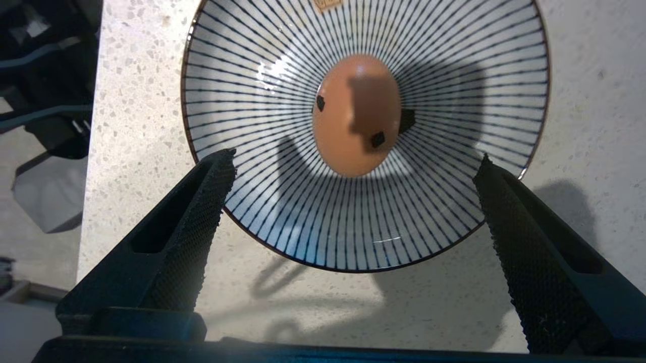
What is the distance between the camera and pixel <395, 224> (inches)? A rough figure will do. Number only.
8
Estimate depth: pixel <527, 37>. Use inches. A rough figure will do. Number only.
6
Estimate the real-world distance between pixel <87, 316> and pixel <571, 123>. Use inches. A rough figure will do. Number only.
10
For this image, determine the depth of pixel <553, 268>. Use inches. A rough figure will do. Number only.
3
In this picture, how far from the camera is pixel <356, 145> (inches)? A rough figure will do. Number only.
6
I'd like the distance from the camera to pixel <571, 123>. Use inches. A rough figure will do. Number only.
8
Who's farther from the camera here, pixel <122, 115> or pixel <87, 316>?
pixel <122, 115>
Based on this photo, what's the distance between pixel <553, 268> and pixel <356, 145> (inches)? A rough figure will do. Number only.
4
